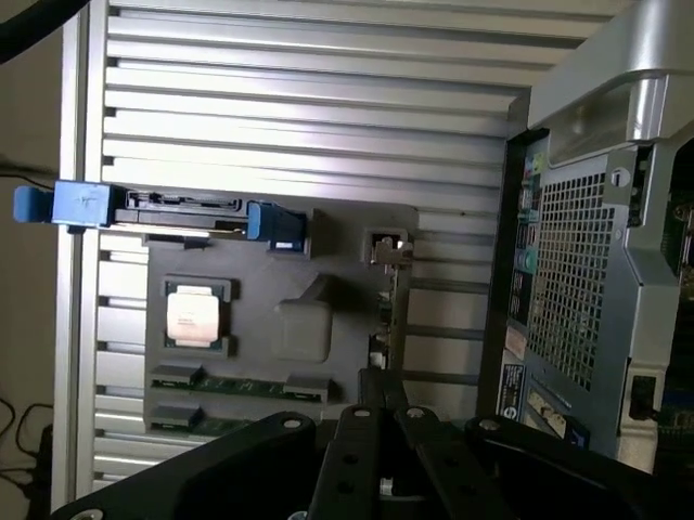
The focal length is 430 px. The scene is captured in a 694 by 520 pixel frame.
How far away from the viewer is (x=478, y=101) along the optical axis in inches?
13.41

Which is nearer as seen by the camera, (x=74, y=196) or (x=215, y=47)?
(x=74, y=196)

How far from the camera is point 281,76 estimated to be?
13.64 inches

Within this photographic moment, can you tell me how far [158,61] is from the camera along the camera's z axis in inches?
13.76

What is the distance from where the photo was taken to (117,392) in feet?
1.234

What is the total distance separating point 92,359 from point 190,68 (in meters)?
0.263

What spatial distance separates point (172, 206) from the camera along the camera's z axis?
0.199m

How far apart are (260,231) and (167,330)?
7.86 inches

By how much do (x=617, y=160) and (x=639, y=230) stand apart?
33 mm

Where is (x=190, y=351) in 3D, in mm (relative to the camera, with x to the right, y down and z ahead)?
(-127, 71, 346)

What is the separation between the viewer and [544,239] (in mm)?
281

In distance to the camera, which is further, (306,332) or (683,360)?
(683,360)

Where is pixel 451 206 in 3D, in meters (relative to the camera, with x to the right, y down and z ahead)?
(0.086, -0.048, 0.349)

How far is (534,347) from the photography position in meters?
0.282

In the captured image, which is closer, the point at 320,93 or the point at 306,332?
the point at 306,332

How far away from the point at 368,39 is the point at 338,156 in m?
0.096

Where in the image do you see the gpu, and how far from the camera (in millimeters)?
[387,314], 278 millimeters

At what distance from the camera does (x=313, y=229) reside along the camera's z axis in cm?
31.6
